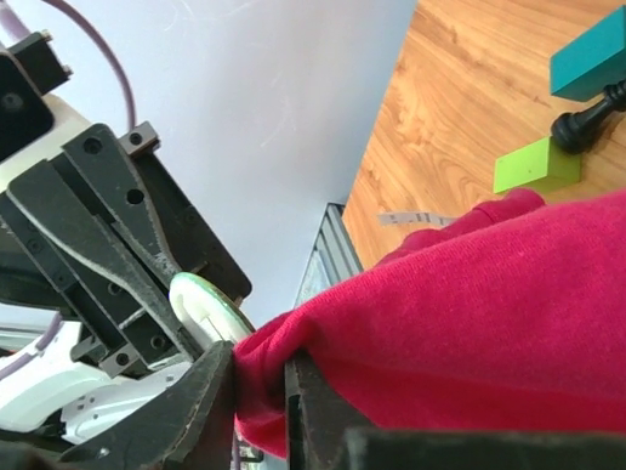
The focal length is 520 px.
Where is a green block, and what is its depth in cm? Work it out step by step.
Position in the image: (538, 166)
Edge pixels: (495, 165), (580, 165)
Span in pixels = 580 − 495 = 85 px
Physical span ≈ 5.3 cm
Depth = focal length × physical span ÷ span in pixels = 520 × 5.3 ÷ 85 = 32.4 cm
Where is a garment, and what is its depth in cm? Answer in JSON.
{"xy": [502, 343], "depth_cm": 11.1}
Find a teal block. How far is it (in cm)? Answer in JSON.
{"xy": [595, 61], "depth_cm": 27.5}
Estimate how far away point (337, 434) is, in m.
0.082
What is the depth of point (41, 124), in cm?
23.9
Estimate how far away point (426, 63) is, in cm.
51.3
